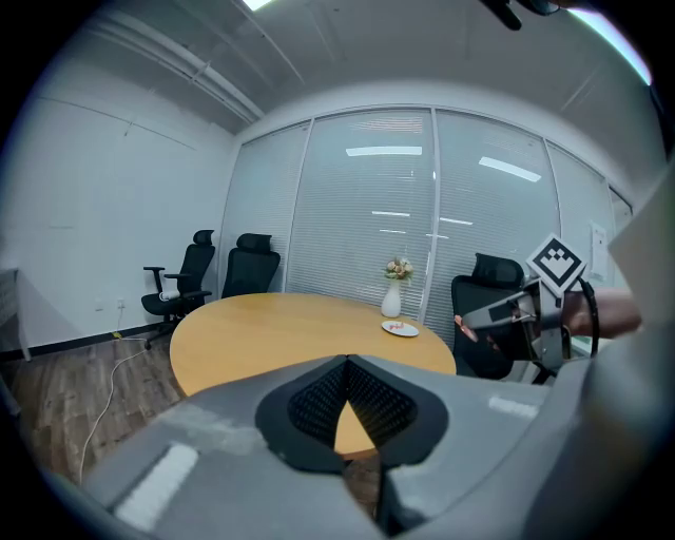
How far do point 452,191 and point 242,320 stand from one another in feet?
4.522

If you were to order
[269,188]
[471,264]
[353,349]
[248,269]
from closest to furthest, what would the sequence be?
[353,349] < [471,264] < [248,269] < [269,188]

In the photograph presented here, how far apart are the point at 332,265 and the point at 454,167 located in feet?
3.763

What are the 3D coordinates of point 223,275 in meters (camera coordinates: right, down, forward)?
(-1.409, 0.045, 1.652)

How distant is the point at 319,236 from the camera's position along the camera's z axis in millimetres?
1216

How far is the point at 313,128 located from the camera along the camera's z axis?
1208 mm

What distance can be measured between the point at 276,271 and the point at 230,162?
1707 millimetres

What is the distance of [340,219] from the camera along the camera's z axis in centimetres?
115.6

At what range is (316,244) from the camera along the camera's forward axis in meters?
1.225

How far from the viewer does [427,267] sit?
38.05 inches

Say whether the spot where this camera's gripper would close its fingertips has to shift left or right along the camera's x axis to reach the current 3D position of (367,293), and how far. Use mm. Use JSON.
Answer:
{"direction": "right", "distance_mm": 181}

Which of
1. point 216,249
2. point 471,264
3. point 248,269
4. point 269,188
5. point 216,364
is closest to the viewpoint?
point 216,364

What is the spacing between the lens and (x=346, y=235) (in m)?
1.144

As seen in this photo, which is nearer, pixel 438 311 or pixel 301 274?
pixel 438 311

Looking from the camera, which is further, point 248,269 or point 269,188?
point 269,188

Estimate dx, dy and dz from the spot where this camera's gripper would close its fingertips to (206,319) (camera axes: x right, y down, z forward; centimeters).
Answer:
(-47.7, 11.1, 33.6)

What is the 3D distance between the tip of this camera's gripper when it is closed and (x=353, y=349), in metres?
0.376

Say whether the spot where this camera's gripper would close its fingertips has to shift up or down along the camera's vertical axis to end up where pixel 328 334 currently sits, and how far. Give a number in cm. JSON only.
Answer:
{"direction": "down", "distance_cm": 16.2}

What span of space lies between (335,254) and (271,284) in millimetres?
662

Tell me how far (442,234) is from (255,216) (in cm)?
163.3

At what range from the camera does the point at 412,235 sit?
0.991 metres

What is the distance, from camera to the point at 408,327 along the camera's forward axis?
64.7cm

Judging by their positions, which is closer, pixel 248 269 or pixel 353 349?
pixel 353 349

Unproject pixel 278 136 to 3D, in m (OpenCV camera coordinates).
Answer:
(-0.670, -1.470, 1.350)

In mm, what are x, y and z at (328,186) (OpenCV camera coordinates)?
(-98, -685, 1174)

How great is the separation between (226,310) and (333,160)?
129.3cm

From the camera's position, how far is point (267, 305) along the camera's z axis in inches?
28.64
